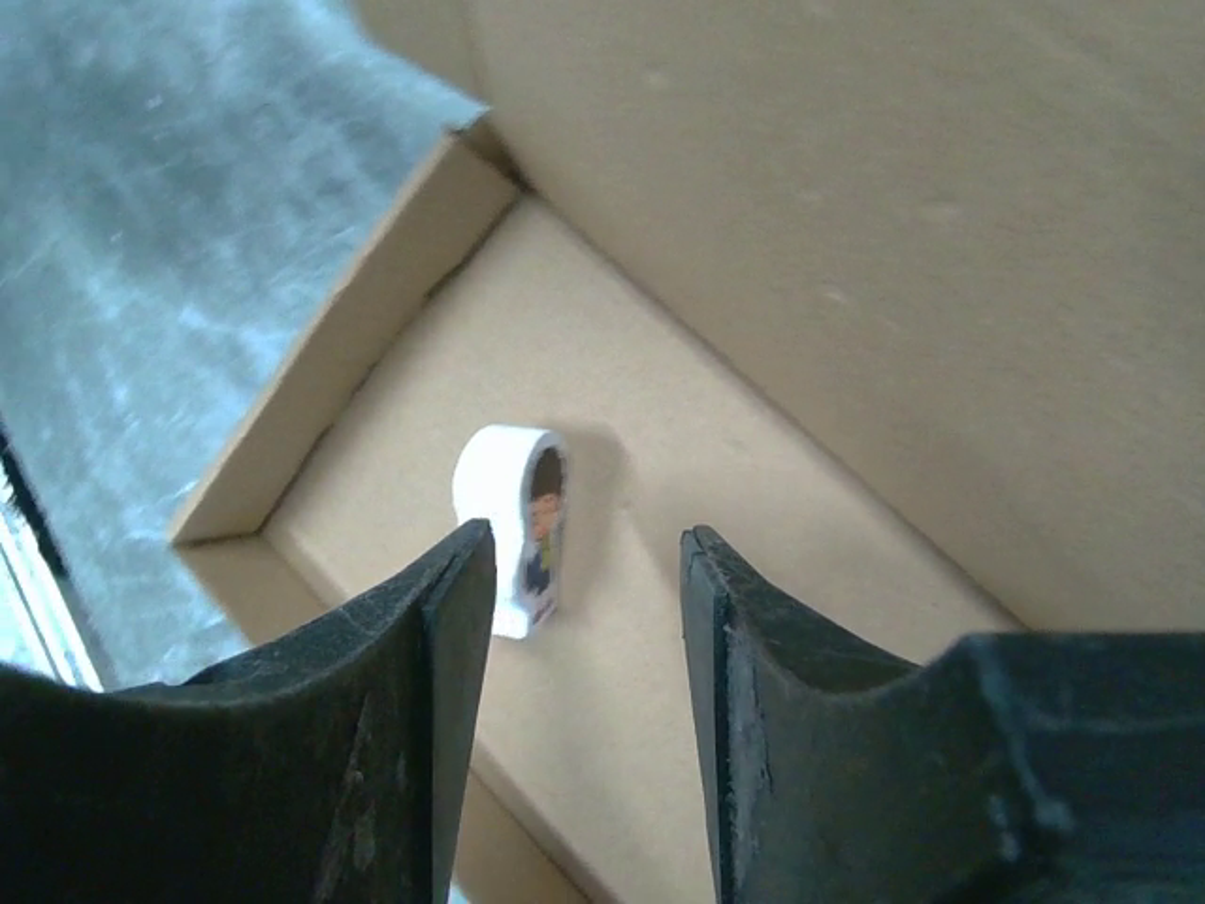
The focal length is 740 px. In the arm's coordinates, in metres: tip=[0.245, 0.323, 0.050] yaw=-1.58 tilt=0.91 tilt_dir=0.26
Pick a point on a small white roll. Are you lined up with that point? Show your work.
Small white roll: pixel (513, 469)
Going straight down, the gripper lands at: (655, 510)
Error right in the picture ≈ -0.025 m
Error up in the picture ≈ 0.011 m
Picture right, in the arm's axes = (cos(yaw), sin(yaw)) = (cos(-1.58), sin(-1.58)) = (-0.009, -1.000)
Picture up, in the arm's axes = (-sin(yaw), cos(yaw)) = (1.000, -0.009)
Move = error right × picture right + error up × picture up = -0.025 × (-0.009, -1.000) + 0.011 × (1.000, -0.009) = (0.011, 0.025) m
Target = tip + move = (0.245, 0.323) + (0.011, 0.025) = (0.256, 0.348) m
Length of the move = √(0.011² + 0.025²) = 0.027 m
Lined up (within 0.02 m)? 0.027 ≥ 0.02, so no
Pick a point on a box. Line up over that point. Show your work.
Box: pixel (479, 315)
Going straight down, the gripper lands at: (655, 510)
Error right in the picture ≈ -0.049 m
Error up in the picture ≈ 0.051 m
Picture right, in the arm's axes = (cos(yaw), sin(yaw)) = (cos(-1.58), sin(-1.58)) = (-0.009, -1.000)
Picture up, in the arm's axes = (-sin(yaw), cos(yaw)) = (1.000, -0.009)
Move = error right × picture right + error up × picture up = -0.049 × (-0.009, -1.000) + 0.051 × (1.000, -0.009) = (0.051, 0.049) m
Target = tip + move = (0.245, 0.323) + (0.051, 0.049) = (0.296, 0.372) m
Length of the move = √(0.051² + 0.049²) = 0.071 m
Lined up before moving (within 0.02 m)? 0.071 ≥ 0.02, so no
